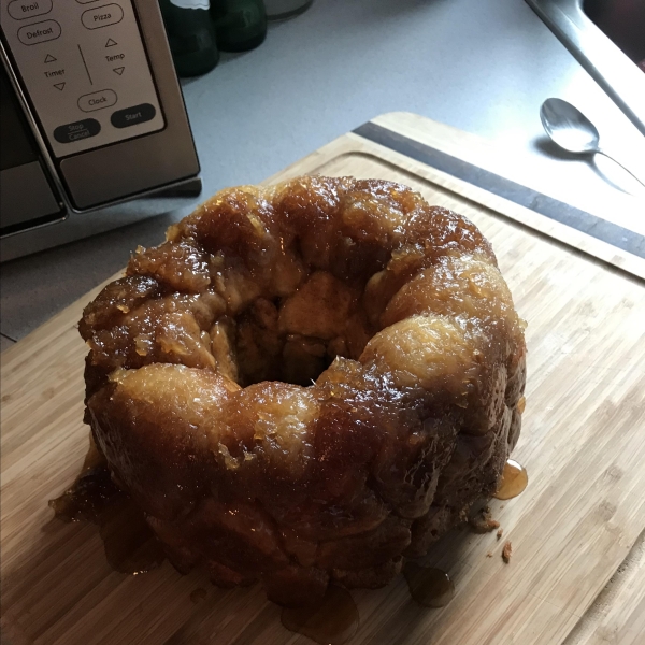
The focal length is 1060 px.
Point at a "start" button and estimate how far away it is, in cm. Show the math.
Location: (132, 115)
Edges: (110, 120), (155, 110)
Size in pixels = √((155 - 110)² + (120 - 110)²) = 46 px
Physical size ≈ 3.0 cm
Distance = focal length × physical size / size in pixels = 1060 × 3.0 / 46 = 69.1 cm
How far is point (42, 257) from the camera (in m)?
0.758
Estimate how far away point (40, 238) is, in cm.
73.1
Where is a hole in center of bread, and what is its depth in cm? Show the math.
Location: (295, 331)
Edges: (219, 361), (361, 307)
Size in pixels = √((361 - 219)² + (361 - 307)²) = 152 px
Physical size ≈ 8.5 cm
Distance = focal length × physical size / size in pixels = 1060 × 8.5 / 152 = 59.3 cm
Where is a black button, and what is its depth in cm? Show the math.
Location: (77, 130)
Edges: (54, 137), (100, 125)
Size in pixels = √((100 - 54)² + (137 - 125)²) = 48 px
Physical size ≈ 3.0 cm
Distance = focal length × physical size / size in pixels = 1060 × 3.0 / 48 = 66.2 cm
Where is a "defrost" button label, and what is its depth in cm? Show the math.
Location: (39, 32)
Edges: (18, 37), (59, 28)
Size in pixels = √((59 - 18)² + (37 - 28)²) = 42 px
Physical size ≈ 2.5 cm
Distance = focal length × physical size / size in pixels = 1060 × 2.5 / 42 = 63.1 cm
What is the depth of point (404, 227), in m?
0.575
